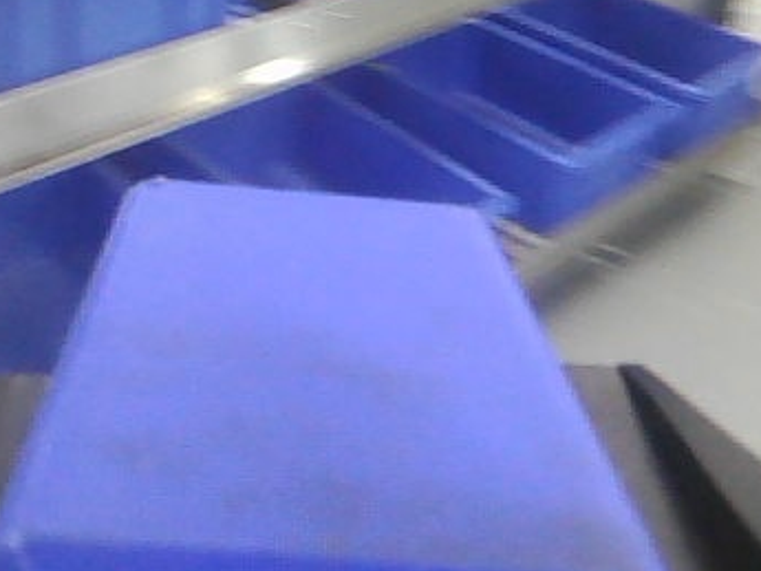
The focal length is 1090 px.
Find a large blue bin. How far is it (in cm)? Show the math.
Location: (314, 486)
Edge pixels: (25, 446), (601, 446)
Apparent size = 601 - 25 = 576 px
True size ~ 4.2 cm
Depth = focal length * true size / apparent size = 1090 * 4.2 / 576 = 7.9 cm
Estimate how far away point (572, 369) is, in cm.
11.1
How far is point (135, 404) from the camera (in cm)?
8.5
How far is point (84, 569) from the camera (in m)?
0.07
